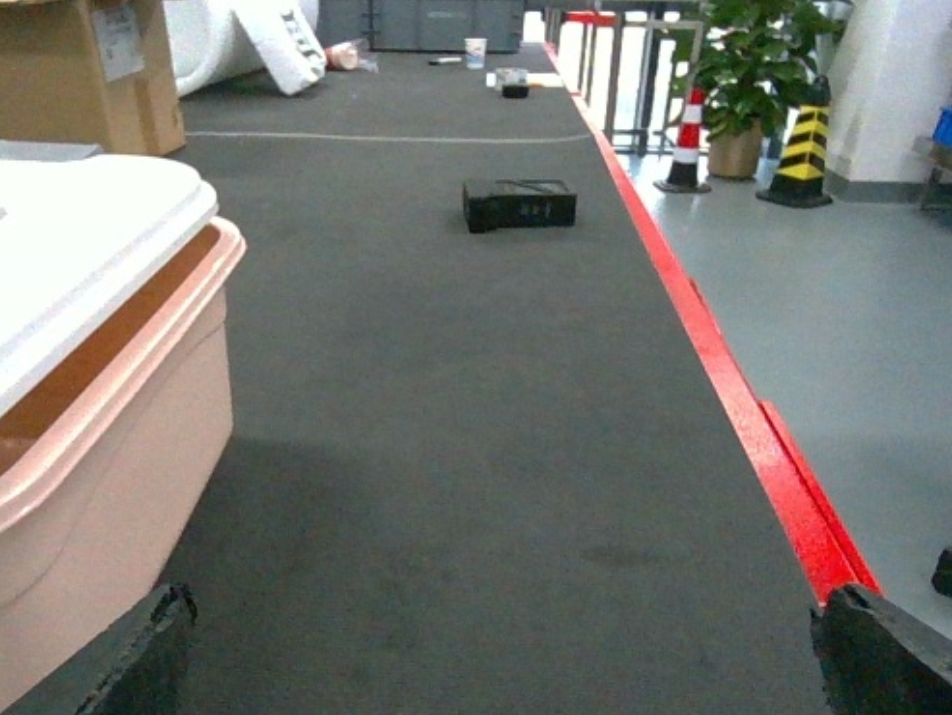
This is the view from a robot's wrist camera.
[request] Sideways, where's the red edge strip compared to the fingertips? Measure in millimetres. Tell me briefly.
[reply] It comes to 216 mm to the right.
[request] Given the gripper's current pointing direction, how far ahead of the fingertips is the red edge strip? Measure in millimetres. Tell me briefly.
[reply] About 277 mm, forward only.
